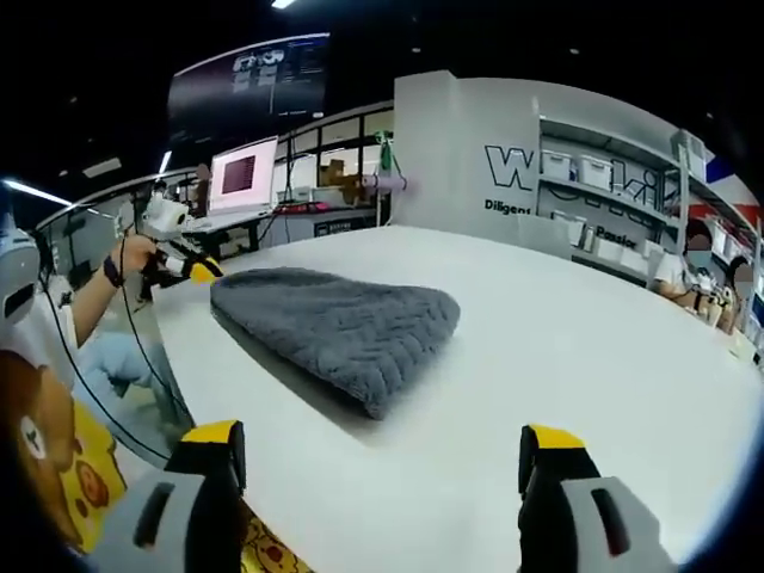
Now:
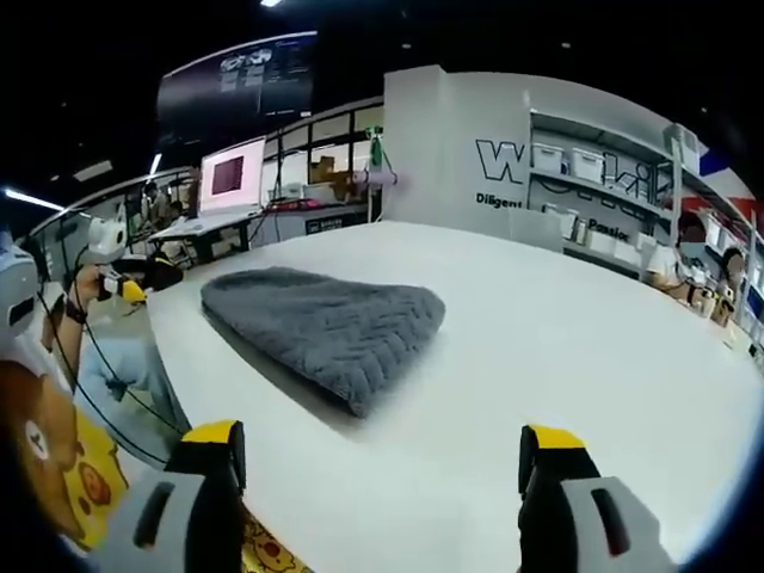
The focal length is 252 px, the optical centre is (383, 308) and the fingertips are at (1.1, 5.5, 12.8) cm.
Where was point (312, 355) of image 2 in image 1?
[326, 355]
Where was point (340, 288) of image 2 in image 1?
[353, 288]
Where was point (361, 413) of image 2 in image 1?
[377, 415]
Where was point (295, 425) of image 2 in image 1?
[306, 426]
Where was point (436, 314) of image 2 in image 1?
[451, 316]
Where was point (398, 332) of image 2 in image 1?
[413, 333]
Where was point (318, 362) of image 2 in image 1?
[333, 362]
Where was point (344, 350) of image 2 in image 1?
[359, 350]
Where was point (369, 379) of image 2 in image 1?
[386, 380]
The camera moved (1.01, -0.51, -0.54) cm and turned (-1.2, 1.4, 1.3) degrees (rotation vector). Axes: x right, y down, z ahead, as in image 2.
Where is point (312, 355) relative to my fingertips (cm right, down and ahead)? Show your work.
In image 1: (326, 355)
Lens distortion: small
Without the rotation = (326, 355) rotated by (1.2, -1.4, -1.3) degrees = (321, 351)
Parallax in x = 321 - 312 = 9 px, too small to triangulate
Depth ~ 21.6 cm
Right of the camera ~ -6.4 cm
Down from the camera ~ 4.2 cm
From the fingertips = (right, down, depth) - fingertips = (-6.4, 4.2, 21.6) - (1.1, 5.5, 12.8) = (-7.5, -1.3, 8.8) cm
Would the fingertips close on that exact spot? no
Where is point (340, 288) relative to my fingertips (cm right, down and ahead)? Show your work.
In image 1: (353, 288)
Lens distortion: small
Without the rotation = (353, 288) rotated by (1.2, -1.4, -1.3) degrees = (346, 283)
Parallax in x = 346 - 340 = 6 px, too small to triangulate
Depth ~ 34.3 cm
Right of the camera = (x - centre x) * depth / focal length = (340 - 383) * 34.3 / 252 = -5.9 cm
Down from the camera = (y - centre y) * depth / focal length = (288 - 308) * 34.3 / 252 = -2.7 cm
From the fingertips = (right, down, depth) - fingertips = (-5.9, -2.7, 34.3) - (1.1, 5.5, 12.8) = (-7.0, -8.2, 21.5) cm
Would the fingertips close on that exact spot? no
